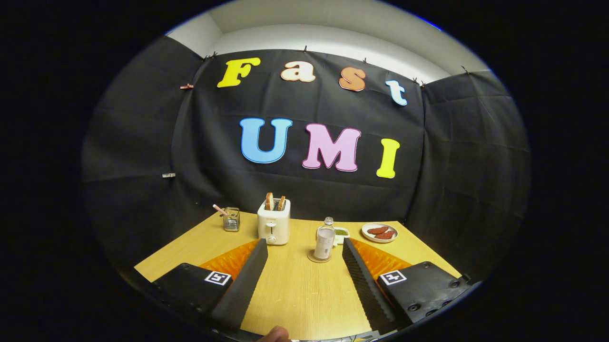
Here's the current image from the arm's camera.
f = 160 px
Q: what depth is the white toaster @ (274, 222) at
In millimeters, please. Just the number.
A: 544
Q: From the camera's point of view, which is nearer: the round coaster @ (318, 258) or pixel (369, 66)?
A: round coaster @ (318, 258)
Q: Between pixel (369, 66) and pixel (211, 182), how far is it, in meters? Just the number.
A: 1.570
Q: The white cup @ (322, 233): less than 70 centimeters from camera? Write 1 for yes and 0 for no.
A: 1
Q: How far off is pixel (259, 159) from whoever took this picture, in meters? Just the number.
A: 0.882
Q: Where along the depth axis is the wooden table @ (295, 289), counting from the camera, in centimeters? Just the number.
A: 33.8
